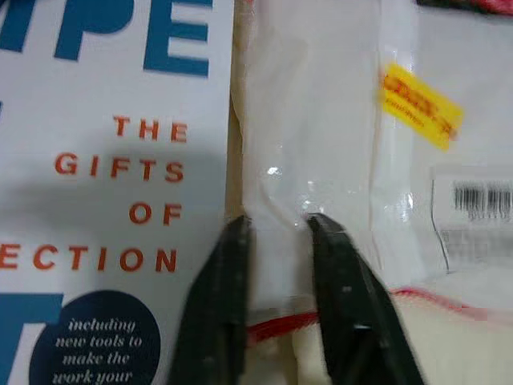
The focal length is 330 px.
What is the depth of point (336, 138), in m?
0.13
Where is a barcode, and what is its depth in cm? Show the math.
Position in the image: (489, 202)
Opposite edges: (483, 185), (483, 218)
Size in the image = 218 − 185 = 33 px
True size ≈ 1.4 cm
Depth = focal length × true size ÷ size in the image = 330 × 1.4 ÷ 33 = 14.0 cm
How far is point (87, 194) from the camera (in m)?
0.11
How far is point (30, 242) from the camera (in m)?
0.10
